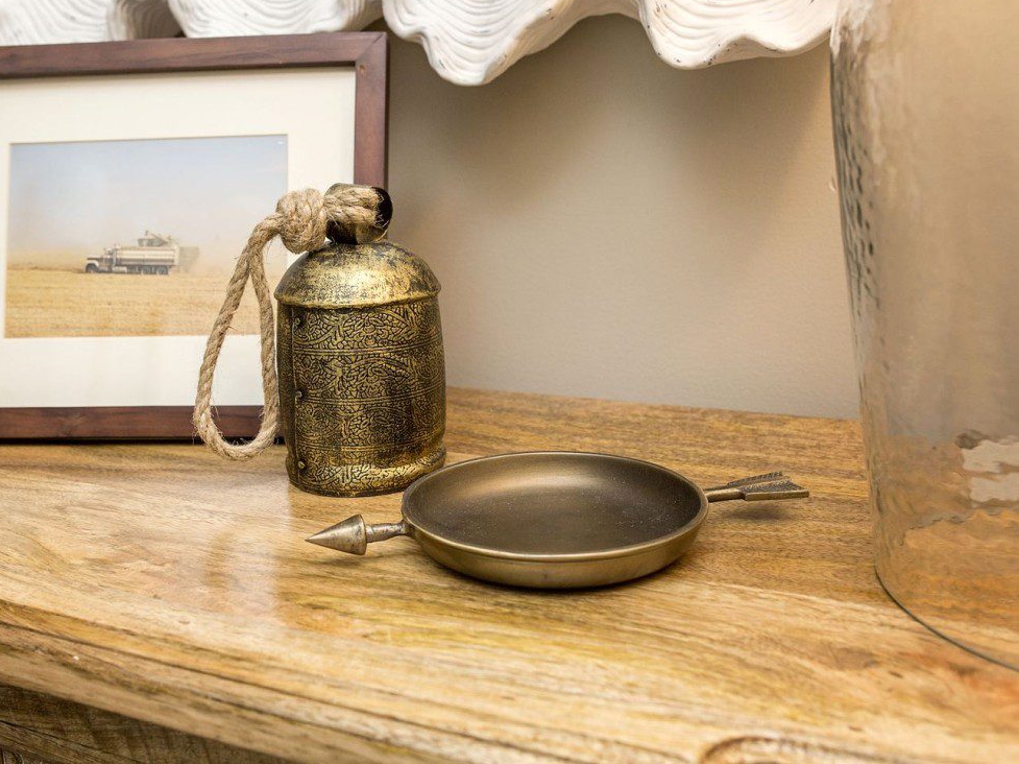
Now find how far the point at x=129, y=75 is from the dark wood picture frame @ x=90, y=64. Measure in centimetres. -> 2.8cm
What distance is there between the brass bell @ x=359, y=363 and the brass dish @ x=555, y=517? Measure in centimetres. -> 14.4cm
Distance between the jute rope loop @ x=296, y=236 and the framed photograph @ x=111, y=221 please
Measure in centimetres. -> 19.5cm
